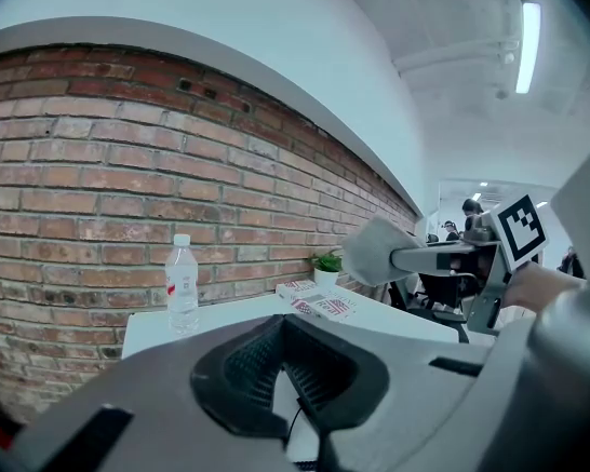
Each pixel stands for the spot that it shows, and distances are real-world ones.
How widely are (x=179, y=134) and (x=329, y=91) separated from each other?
0.50m

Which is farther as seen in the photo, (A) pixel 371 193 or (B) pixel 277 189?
(A) pixel 371 193

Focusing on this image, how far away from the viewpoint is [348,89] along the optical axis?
0.53 m

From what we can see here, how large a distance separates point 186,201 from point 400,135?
1.33 meters

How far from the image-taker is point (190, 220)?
376 mm

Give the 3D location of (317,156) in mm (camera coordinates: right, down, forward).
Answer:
(99, -343, 660)

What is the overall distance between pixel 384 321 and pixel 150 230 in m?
0.73

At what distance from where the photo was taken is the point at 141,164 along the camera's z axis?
0.888ft

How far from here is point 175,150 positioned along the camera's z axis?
1.051 ft

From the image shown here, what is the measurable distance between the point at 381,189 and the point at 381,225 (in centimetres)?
118.6

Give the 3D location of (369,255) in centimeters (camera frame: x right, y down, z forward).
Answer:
(10.5, 2.8, 22.4)

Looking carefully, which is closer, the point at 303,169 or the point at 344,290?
the point at 303,169

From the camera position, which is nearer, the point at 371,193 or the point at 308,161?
the point at 308,161

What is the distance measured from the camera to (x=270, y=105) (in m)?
0.48

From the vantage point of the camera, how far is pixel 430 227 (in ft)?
8.12

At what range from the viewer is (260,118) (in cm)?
46.3

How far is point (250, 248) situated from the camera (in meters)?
0.51

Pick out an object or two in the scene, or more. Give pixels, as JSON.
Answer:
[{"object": "water bottle", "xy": [183, 283]}]
